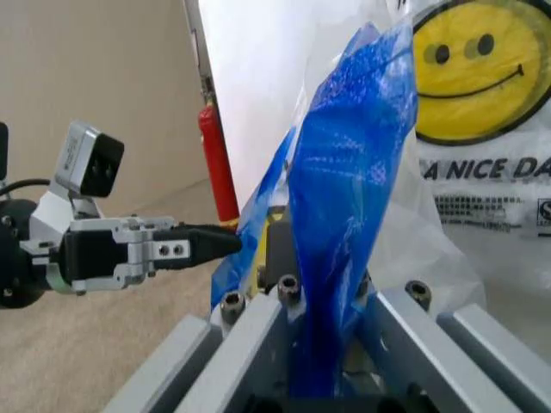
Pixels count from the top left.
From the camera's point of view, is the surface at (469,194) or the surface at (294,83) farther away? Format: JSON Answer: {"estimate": "surface at (294,83)"}
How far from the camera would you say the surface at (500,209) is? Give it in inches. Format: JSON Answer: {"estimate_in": 11.7}
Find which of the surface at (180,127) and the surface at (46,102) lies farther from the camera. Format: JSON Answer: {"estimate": "surface at (180,127)"}
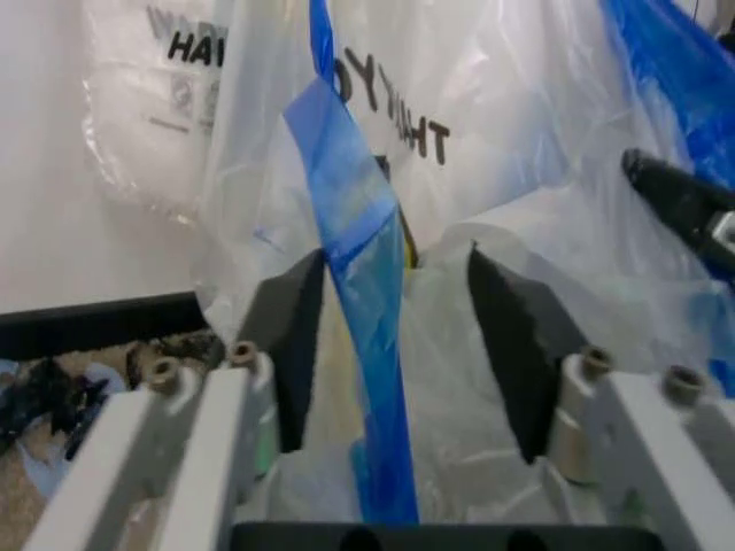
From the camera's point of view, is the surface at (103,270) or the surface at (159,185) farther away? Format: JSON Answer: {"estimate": "surface at (103,270)"}
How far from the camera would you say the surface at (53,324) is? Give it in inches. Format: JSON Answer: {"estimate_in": 15.6}
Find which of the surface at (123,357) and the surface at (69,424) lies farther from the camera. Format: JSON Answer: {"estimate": "surface at (123,357)"}
